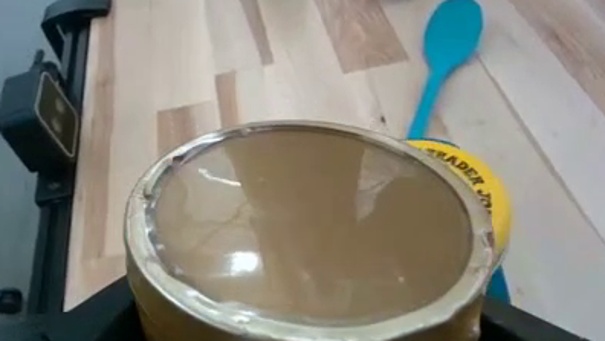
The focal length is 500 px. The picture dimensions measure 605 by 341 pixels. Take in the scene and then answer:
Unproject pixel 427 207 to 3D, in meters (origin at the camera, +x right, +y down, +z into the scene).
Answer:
(0.022, 0.007, 0.090)

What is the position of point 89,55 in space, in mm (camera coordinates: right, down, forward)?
(-171, -92, 388)

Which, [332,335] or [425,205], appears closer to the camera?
[332,335]

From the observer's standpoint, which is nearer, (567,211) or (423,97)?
(567,211)

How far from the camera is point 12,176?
1449 mm

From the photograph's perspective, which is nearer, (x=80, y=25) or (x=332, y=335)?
(x=332, y=335)

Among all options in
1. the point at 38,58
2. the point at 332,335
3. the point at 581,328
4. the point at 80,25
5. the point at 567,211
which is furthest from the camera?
the point at 80,25

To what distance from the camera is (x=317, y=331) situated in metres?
0.065

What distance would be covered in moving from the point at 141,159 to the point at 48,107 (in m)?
0.063

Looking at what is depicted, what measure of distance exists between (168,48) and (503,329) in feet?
1.167

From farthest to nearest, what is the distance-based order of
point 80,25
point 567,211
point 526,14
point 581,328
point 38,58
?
point 80,25, point 526,14, point 38,58, point 567,211, point 581,328

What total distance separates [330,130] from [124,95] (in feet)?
0.930

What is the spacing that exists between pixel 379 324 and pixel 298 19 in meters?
0.355

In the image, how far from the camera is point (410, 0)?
1.306 feet

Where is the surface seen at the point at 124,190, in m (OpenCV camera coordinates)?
(-0.110, 0.012, 0.295)

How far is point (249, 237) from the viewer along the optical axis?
8.2 centimetres

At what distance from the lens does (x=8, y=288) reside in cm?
119.0

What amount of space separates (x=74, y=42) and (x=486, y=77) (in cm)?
31.7

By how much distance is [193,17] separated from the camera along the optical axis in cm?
40.8

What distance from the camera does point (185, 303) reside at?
67mm

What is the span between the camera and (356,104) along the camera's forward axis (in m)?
0.330

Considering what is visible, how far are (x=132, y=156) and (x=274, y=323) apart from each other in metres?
0.271

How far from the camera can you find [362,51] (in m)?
0.364
